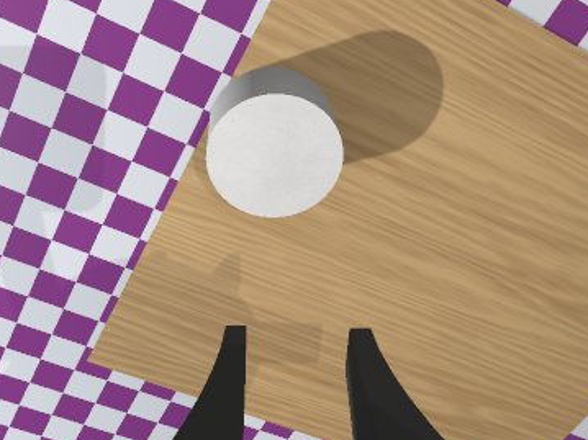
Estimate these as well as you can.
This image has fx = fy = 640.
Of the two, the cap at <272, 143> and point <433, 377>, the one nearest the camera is the cap at <272, 143>.
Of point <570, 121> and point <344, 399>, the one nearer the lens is point <570, 121>.
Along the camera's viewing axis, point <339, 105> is 26.9cm out.
